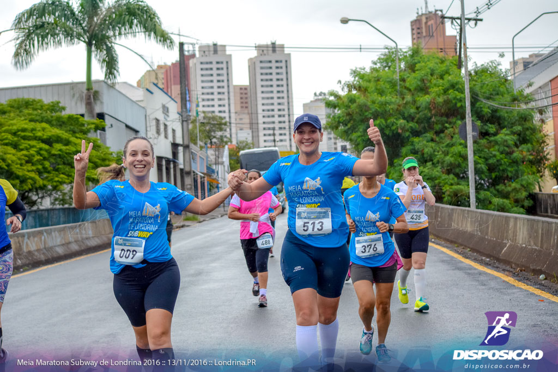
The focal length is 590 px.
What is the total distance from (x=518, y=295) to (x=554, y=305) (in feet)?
2.43

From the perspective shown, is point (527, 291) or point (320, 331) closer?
point (320, 331)

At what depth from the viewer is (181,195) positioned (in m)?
4.41

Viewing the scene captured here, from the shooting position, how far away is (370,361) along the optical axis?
5.00m

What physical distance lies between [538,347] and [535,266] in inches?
171

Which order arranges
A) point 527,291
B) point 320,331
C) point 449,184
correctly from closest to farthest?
point 320,331
point 527,291
point 449,184

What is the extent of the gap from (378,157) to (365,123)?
2662cm

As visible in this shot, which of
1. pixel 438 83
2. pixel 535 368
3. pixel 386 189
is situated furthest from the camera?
pixel 438 83

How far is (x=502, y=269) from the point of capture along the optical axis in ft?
32.8

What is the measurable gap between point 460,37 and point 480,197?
41.0 ft

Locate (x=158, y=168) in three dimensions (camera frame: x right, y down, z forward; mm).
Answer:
(-1869, -280, 9195)

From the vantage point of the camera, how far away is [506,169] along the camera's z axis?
2509 cm

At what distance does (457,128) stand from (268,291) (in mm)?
20304

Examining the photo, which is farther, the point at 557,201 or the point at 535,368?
the point at 557,201

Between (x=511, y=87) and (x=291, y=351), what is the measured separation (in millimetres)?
26556

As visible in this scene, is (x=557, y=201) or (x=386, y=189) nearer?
(x=386, y=189)

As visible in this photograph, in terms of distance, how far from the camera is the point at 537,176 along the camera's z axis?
85.4 feet

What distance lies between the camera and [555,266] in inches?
326

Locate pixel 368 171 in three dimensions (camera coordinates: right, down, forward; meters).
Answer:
(0.64, -0.10, 4.25)

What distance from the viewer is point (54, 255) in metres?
14.2

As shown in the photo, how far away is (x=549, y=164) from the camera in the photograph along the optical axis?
27.0 metres

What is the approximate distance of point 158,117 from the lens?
1151 inches

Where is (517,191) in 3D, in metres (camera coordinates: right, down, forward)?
(9.80, 0.22, 24.31)
